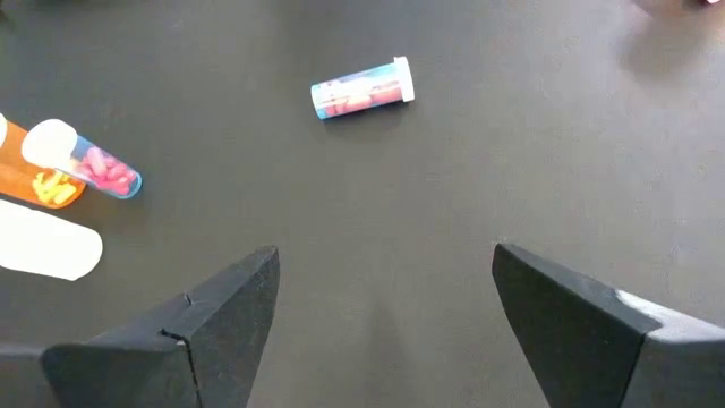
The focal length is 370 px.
If a hook dragged the orange bottle near column 31, row 183 horizontally until it lined up with the picture's centre, would it move right or left? Answer: Right.
If this photo were rotated 180 degrees, which side would the white cap near column 51, row 139 be on, left or right? Answer: Right.
